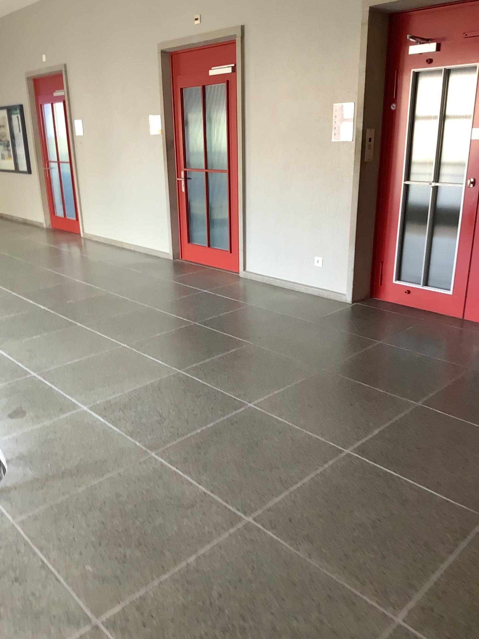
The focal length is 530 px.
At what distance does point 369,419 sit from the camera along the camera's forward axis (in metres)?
2.92

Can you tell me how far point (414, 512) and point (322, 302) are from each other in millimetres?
2855

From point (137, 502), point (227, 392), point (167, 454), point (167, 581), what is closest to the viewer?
point (167, 581)

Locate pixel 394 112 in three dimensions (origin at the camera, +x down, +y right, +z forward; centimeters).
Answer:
(-169, 126, 439)

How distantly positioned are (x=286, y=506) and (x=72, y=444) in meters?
1.16

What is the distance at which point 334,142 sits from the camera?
464 centimetres

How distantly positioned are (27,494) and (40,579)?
526 millimetres

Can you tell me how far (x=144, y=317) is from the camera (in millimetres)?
4570

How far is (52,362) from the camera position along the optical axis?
3.73 metres

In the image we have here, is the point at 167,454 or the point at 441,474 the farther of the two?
the point at 167,454

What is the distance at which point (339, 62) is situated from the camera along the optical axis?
14.6ft

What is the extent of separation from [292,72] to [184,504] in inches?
153

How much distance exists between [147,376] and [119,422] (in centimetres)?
58

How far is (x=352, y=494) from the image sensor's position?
231cm

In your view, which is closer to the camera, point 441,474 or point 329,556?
point 329,556

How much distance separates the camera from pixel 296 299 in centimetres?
494

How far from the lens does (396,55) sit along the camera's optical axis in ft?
14.0

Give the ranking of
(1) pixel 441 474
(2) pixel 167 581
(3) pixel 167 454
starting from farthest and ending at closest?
(3) pixel 167 454 > (1) pixel 441 474 > (2) pixel 167 581

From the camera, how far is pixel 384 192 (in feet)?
15.1

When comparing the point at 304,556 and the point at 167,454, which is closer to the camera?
the point at 304,556

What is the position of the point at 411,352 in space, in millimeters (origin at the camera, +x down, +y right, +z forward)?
(245, 1220, 3801)

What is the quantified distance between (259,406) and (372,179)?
2492 mm

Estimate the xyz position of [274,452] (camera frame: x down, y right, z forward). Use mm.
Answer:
(662, 167, 2631)
